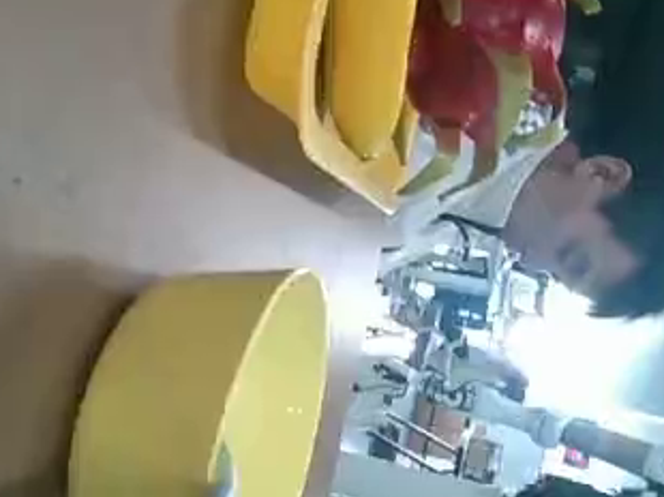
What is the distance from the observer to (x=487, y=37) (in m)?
0.398

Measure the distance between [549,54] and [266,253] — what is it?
0.176 metres

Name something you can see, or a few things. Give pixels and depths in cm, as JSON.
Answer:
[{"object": "person", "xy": [628, 215], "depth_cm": 96.3}]

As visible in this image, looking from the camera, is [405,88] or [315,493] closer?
[405,88]

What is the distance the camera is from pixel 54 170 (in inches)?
7.74

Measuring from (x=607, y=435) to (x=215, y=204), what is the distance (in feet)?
6.616

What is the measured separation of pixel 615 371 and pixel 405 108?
685.7 centimetres

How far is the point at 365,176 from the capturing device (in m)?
0.391

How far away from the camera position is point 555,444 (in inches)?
85.05

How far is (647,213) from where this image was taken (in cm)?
95.7

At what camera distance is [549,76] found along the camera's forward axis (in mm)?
414

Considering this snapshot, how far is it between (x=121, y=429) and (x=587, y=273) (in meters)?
0.853

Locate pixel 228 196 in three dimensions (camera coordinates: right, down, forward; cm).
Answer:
(-4.0, -2.0, 31.4)

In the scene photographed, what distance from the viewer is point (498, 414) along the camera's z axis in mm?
2255

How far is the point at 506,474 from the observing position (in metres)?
5.831

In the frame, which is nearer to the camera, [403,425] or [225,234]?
[225,234]

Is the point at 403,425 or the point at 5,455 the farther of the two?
the point at 403,425

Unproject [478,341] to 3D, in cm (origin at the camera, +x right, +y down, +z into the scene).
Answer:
(107.7, 69.3, 617.4)
